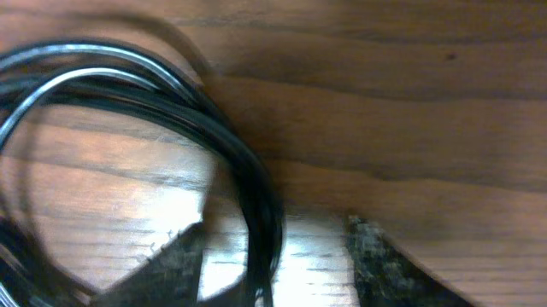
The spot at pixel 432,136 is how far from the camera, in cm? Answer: The camera is 9 centimetres from the spot at pixel 432,136.
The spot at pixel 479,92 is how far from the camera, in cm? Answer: The camera is 8 centimetres from the spot at pixel 479,92.
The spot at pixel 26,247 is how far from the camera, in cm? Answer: The camera is 10 centimetres from the spot at pixel 26,247.
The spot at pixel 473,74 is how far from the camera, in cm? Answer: The camera is 8 centimetres from the spot at pixel 473,74.
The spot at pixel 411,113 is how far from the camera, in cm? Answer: The camera is 9 centimetres from the spot at pixel 411,113.
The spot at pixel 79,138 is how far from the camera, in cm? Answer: The camera is 9 centimetres from the spot at pixel 79,138.
